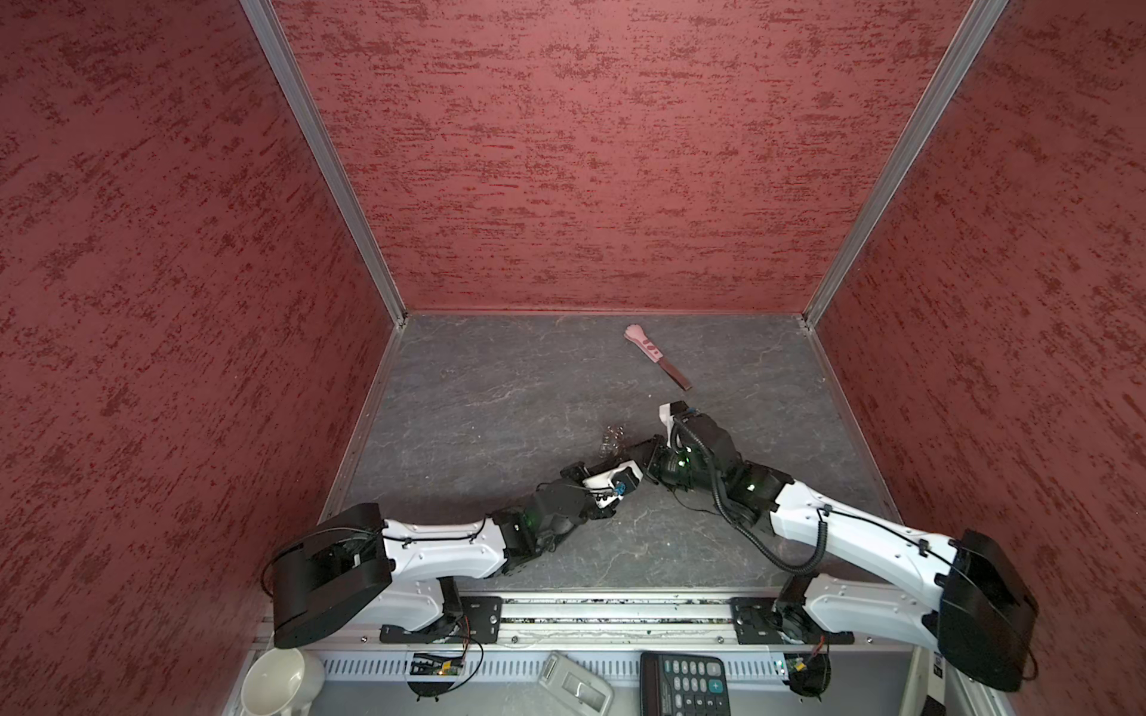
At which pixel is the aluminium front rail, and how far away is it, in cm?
(531, 621), 76.4 cm
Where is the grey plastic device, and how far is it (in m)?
(560, 674), 0.674 m
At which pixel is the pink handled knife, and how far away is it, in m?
(634, 333), 1.151 m
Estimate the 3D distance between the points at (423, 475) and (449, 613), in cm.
34.9
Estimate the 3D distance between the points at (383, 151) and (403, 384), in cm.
53.2
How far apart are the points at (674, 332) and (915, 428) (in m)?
0.579
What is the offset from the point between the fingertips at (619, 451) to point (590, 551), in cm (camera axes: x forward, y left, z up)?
4.7, 5.3, -20.2
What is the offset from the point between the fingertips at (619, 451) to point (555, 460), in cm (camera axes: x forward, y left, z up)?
16.5, 12.9, -5.7
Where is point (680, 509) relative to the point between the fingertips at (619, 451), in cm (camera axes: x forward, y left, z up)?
10.3, -13.2, -14.2
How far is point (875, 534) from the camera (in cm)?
48.3
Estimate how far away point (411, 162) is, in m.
0.932
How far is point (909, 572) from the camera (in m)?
0.443
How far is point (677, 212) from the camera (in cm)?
101.5
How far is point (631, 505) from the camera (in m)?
0.885
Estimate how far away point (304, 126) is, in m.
0.852
